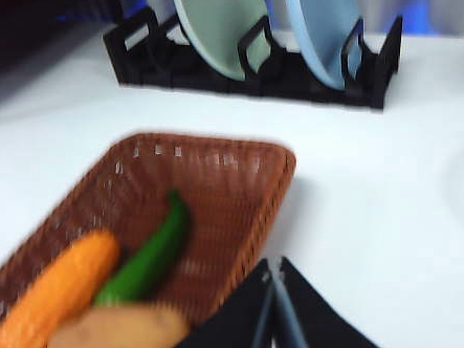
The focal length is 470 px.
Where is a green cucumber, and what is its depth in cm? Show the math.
Location: (149, 255)
Edge pixels: (138, 249), (169, 271)
Apparent size = sqrt((169 - 138)^2 + (271 - 249)^2) = 38 px
Physical size: about 3.2 cm
Depth = focal length * physical size / apparent size = 470 * 3.2 / 38 = 39.6 cm
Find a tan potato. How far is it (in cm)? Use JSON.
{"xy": [116, 333], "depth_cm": 30.3}
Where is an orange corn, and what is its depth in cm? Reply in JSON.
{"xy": [54, 298], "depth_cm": 34.6}
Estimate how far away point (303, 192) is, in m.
0.496
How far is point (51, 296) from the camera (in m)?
0.347
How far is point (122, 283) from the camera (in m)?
0.362
